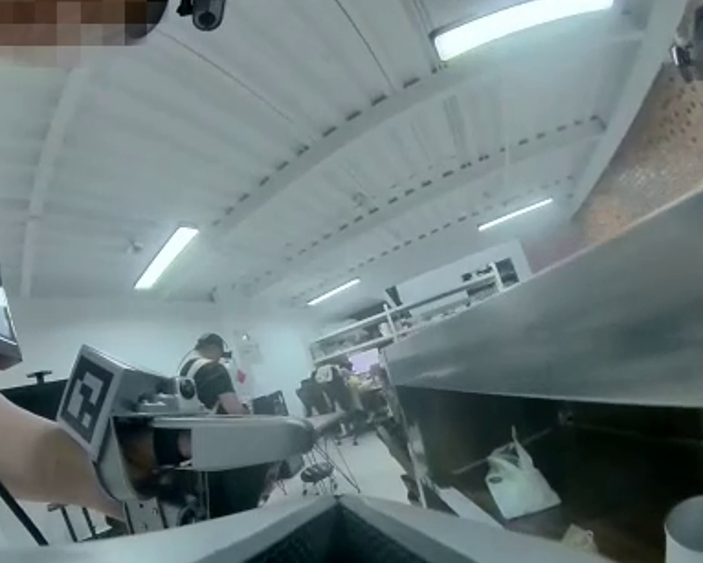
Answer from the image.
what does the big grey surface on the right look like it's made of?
smooth metal, maybe stainless steel
Does the surface at (496,490) or the surface at (89,301) sit farther from the camera?
surface at (89,301)
From the viewpoint of this shot, is the white plastic bag @ (516,483) under 0.2 metres away? (yes/no)
No
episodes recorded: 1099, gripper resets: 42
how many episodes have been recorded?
1099 episodes
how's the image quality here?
it's a bit hazy and soft, with wide-angle distortion and a pixelated patch in the top left corner.
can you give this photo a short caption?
a tilted wrist-camera view of a white workshop with a person in a dark cap standing in the background.
The surface at (371,142) — depth in m? Digits only.
2.36
